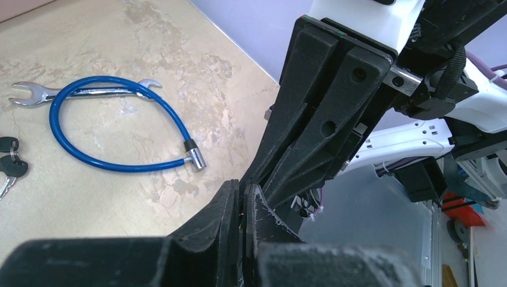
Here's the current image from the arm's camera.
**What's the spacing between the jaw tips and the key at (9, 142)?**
0.382 m

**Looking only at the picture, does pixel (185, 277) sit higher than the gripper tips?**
no

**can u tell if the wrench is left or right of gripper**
left

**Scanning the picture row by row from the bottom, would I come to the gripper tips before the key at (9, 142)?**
yes

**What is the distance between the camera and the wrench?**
0.398 m

